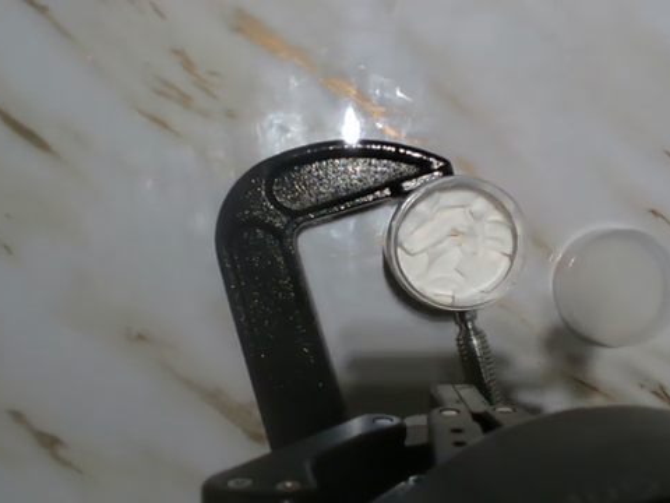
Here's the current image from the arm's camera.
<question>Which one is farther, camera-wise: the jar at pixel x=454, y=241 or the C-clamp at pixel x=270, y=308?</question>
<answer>the C-clamp</answer>
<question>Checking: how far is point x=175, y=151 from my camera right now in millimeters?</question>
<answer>365 millimetres</answer>
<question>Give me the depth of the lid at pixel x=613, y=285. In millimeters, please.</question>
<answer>358 millimetres</answer>
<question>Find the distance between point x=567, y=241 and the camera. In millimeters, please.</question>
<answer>359 millimetres</answer>
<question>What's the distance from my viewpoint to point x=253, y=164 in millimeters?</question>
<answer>364 millimetres</answer>
